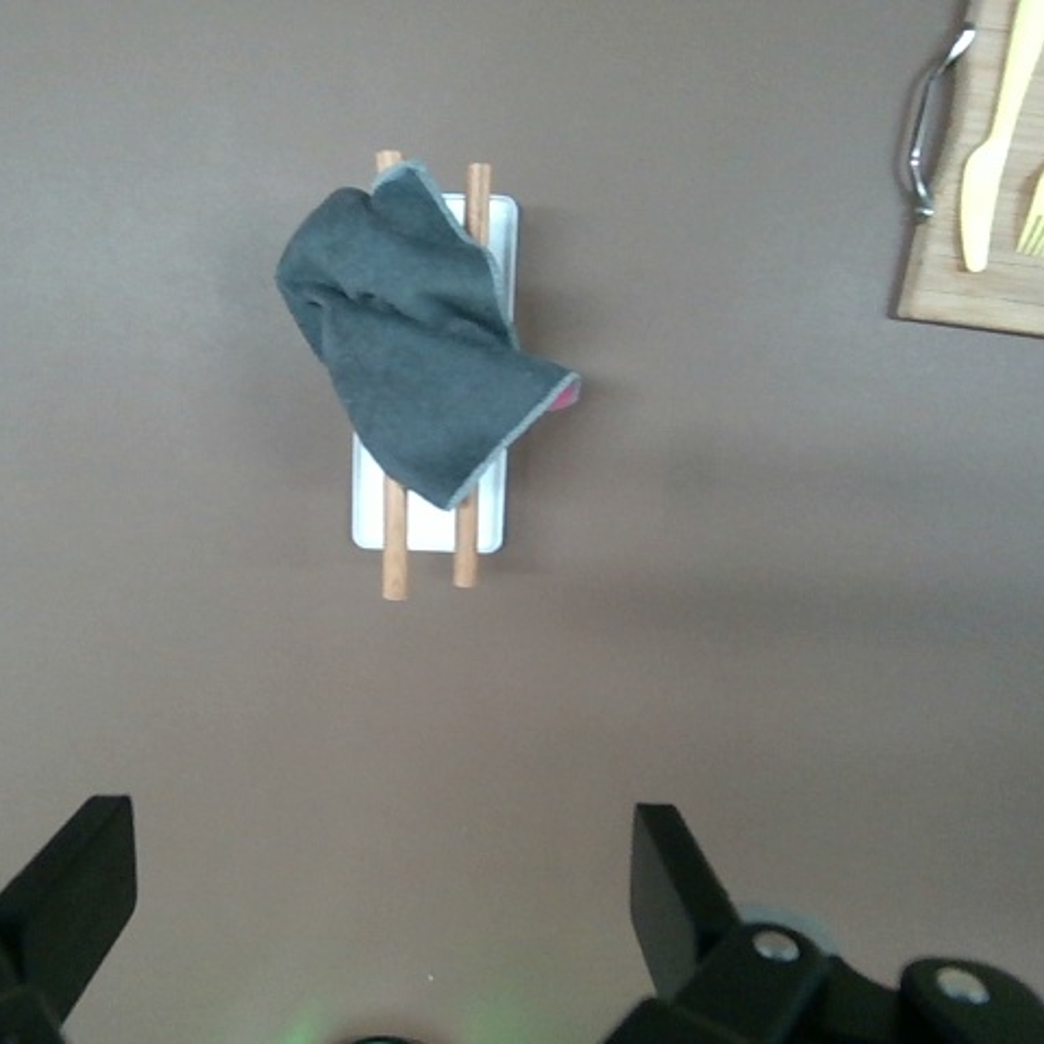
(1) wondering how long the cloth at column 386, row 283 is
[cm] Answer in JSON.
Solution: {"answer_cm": 16.4}
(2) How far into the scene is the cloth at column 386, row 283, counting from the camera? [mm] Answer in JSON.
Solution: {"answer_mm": 432}
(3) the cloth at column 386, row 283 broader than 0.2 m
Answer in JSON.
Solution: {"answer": false}
